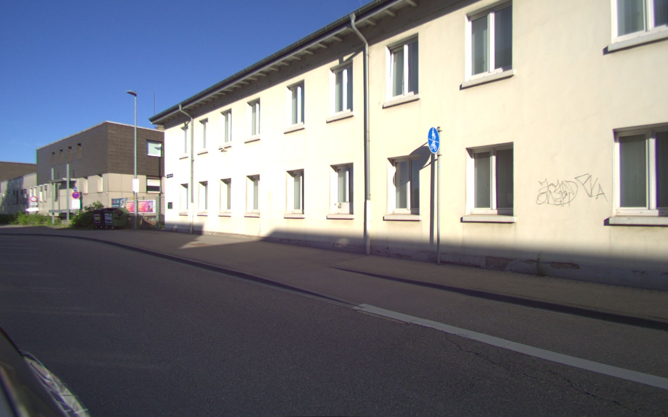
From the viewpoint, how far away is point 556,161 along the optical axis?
6.74 meters

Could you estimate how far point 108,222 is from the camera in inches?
900

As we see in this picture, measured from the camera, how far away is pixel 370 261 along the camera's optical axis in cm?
905

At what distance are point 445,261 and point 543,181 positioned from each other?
2.69 metres

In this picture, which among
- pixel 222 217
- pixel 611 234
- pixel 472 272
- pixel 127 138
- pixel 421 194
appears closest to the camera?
pixel 611 234

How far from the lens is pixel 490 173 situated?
315 inches

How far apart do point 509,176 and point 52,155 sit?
132 feet

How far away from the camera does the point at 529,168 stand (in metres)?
7.07

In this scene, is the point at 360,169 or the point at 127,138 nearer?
the point at 360,169

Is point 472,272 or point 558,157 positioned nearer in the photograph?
point 558,157

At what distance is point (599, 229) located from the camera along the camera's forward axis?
6.27 meters

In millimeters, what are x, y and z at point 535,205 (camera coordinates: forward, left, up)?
(6999, -4161, 28)

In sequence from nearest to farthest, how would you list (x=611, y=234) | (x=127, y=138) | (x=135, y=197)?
(x=611, y=234)
(x=135, y=197)
(x=127, y=138)

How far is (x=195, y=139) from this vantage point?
697 inches

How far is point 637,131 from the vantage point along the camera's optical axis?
6160mm

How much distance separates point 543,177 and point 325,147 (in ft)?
20.4

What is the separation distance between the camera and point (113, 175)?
84.2 feet

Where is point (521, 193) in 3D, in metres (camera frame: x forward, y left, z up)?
(7.15, -3.96, 0.28)

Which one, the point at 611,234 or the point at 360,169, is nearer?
the point at 611,234

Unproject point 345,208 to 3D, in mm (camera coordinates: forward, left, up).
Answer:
(10935, -522, -46)

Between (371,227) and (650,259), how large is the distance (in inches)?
229

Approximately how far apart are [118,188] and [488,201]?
26.4m

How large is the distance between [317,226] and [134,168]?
21526mm
